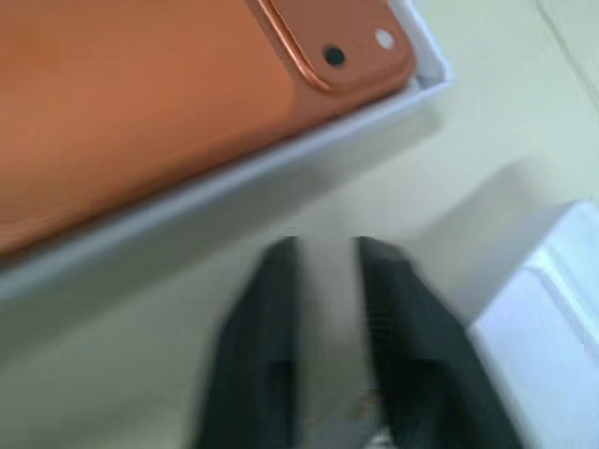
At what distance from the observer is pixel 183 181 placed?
0.084m

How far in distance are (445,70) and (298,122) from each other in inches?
2.70

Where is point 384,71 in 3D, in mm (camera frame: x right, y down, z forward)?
(26, -45, 108)

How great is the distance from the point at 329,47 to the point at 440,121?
5.8 cm

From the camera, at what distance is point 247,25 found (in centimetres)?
9.4

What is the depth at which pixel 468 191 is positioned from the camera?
0.134 m

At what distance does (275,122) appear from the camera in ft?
0.300

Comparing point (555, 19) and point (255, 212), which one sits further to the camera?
point (555, 19)

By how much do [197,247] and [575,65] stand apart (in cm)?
20.7

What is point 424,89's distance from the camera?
0.129 metres

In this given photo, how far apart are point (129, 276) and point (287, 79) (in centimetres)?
6.3

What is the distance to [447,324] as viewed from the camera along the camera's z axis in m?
0.066

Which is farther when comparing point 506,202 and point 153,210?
point 506,202

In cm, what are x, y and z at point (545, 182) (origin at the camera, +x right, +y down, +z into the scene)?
(10.3, -1.7, 15.1)

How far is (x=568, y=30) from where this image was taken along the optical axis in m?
0.188

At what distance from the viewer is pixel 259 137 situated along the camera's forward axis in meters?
0.090

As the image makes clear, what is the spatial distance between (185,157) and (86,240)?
1.06 inches

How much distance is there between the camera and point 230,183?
9.0 cm

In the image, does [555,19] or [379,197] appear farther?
[555,19]

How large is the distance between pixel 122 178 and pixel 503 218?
5.04 inches

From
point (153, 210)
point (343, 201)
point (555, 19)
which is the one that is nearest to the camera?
point (153, 210)

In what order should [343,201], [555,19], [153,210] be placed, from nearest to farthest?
[153,210], [343,201], [555,19]

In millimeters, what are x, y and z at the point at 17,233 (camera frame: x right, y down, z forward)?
(-51, 2, 68)
